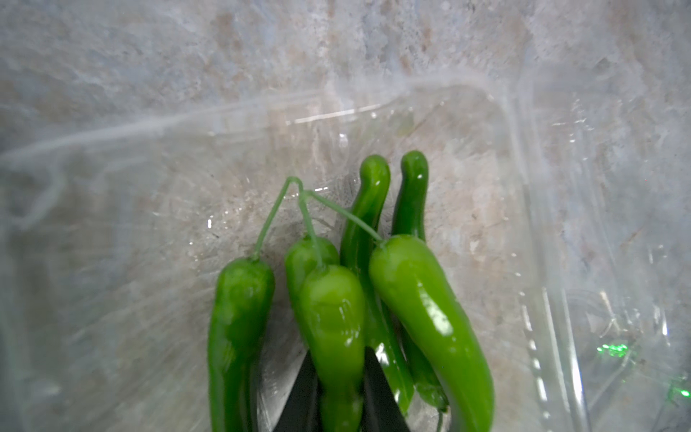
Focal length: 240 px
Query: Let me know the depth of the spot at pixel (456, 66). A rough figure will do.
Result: 121 mm
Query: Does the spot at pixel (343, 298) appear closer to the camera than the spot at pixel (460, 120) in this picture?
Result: yep
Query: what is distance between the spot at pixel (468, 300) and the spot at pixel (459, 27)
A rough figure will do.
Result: 129 mm
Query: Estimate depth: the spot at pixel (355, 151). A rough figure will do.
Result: 111 mm
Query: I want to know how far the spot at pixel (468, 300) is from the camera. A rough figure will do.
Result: 125 mm
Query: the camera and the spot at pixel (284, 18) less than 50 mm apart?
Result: nope
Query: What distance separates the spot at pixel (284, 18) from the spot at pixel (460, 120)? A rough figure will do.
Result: 93 mm
